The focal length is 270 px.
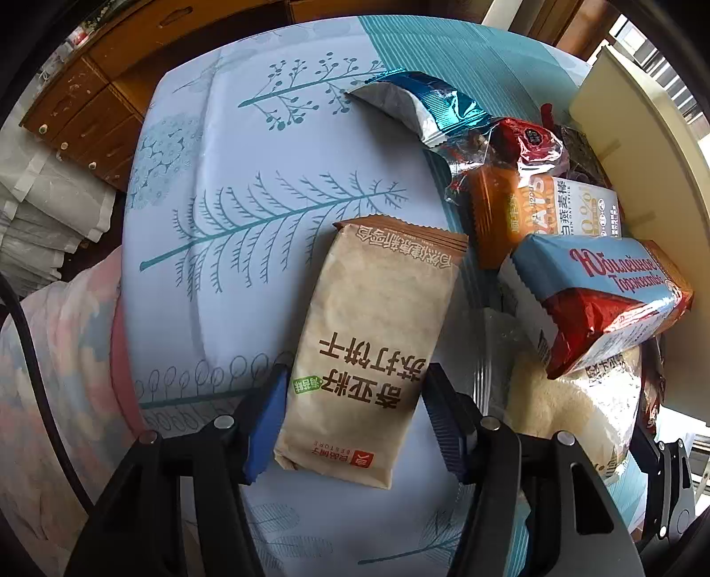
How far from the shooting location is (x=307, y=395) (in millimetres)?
108

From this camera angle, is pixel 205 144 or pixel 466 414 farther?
pixel 205 144

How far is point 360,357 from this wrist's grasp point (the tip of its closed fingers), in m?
0.03

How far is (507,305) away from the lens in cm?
11.5

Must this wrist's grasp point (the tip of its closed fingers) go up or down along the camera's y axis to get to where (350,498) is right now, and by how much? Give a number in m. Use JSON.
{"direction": "down", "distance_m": 0.071}

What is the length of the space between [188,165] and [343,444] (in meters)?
0.18

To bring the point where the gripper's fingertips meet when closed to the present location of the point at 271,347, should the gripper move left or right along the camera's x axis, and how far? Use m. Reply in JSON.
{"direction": "left", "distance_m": 0.039}

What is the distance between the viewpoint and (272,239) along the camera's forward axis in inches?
5.20

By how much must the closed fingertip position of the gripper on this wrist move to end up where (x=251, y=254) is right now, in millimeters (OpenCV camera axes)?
(-52, -59, 1)

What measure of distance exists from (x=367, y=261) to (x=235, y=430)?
0.08 m

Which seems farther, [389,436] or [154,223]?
[154,223]

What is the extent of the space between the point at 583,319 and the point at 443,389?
2.24 inches

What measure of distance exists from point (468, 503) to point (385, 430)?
0.281 ft

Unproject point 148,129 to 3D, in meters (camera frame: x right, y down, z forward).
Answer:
(-0.170, -0.142, 0.144)

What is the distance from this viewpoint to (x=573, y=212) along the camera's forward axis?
10.9 centimetres

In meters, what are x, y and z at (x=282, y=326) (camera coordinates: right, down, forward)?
(-0.034, 0.012, 0.128)

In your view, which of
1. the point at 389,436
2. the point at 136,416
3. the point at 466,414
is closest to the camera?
the point at 466,414

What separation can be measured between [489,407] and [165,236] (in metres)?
0.20

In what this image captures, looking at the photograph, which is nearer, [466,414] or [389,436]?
[466,414]

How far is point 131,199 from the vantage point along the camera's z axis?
13.8 centimetres

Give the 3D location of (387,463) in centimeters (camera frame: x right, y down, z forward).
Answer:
(1.5, 7.1, 10.4)

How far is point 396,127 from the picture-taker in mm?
138

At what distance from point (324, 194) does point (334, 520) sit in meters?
0.18

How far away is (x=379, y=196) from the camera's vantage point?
0.13 meters

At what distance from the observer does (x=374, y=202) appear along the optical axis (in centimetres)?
13.3

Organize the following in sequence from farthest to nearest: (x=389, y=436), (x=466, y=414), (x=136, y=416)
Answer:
(x=136, y=416) > (x=389, y=436) > (x=466, y=414)

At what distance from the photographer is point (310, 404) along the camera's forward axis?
0.353 feet
